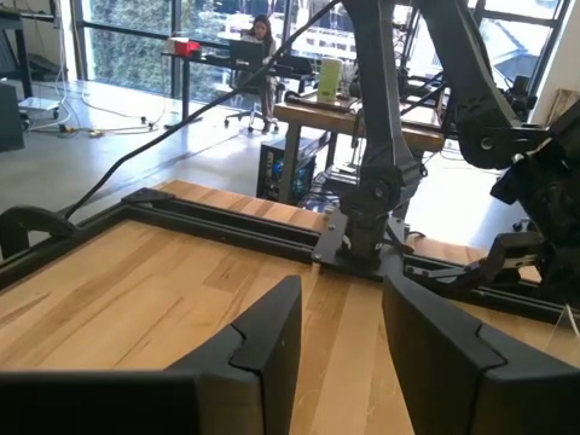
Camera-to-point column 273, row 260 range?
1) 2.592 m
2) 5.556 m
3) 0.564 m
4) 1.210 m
3) 0.564 m
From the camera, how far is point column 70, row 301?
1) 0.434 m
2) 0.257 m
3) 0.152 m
1) 0.434 m
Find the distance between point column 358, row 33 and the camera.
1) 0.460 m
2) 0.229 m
1) 0.460 m
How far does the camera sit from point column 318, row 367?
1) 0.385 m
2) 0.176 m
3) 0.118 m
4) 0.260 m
1) 0.385 m
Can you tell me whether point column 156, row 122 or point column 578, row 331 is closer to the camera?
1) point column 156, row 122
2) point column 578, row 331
2) point column 578, row 331
